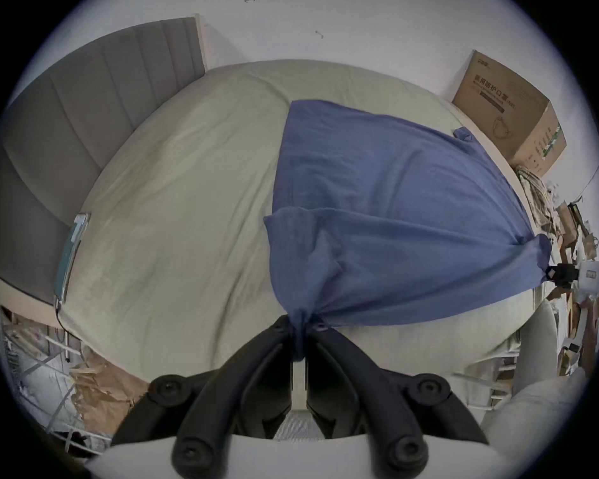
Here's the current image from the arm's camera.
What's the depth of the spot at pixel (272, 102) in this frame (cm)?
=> 30.6 cm
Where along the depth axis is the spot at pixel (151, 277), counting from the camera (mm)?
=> 146 mm
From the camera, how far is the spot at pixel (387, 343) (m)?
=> 0.142 m
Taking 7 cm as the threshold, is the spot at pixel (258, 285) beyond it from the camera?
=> Yes
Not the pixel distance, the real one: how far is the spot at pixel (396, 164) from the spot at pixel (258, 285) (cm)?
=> 24.2 cm
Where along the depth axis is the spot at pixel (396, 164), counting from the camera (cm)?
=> 22.5 cm
